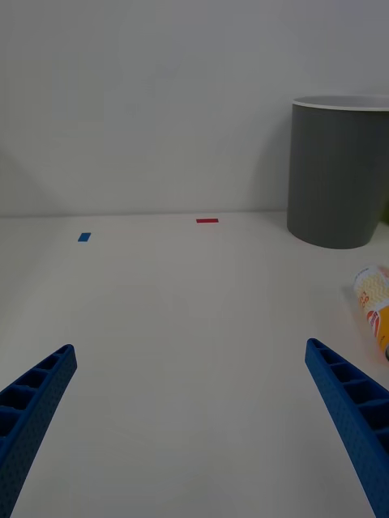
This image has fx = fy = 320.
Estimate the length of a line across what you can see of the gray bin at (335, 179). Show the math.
True span ≈ 28.2 cm
Edges: (337, 96), (337, 248)
Span in the image = 248 - 96 = 152 px
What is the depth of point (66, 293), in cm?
45.6
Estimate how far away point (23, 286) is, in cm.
47.1
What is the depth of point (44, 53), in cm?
53.0
